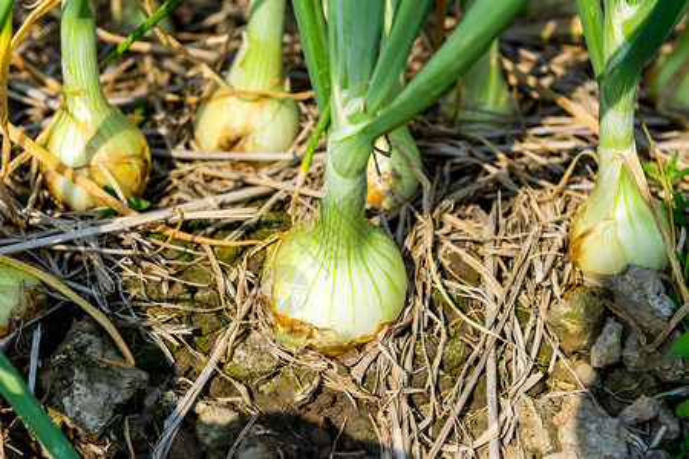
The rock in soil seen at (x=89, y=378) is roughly 5.5 cm across.
